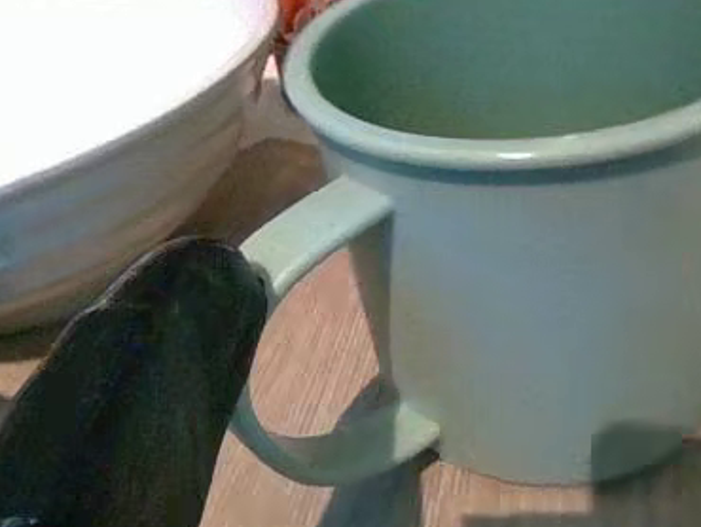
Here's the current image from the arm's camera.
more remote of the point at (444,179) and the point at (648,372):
the point at (648,372)
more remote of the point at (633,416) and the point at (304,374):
the point at (304,374)
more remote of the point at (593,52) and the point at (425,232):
the point at (593,52)
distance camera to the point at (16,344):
21 cm
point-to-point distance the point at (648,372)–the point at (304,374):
8 cm
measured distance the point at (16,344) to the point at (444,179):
15 cm
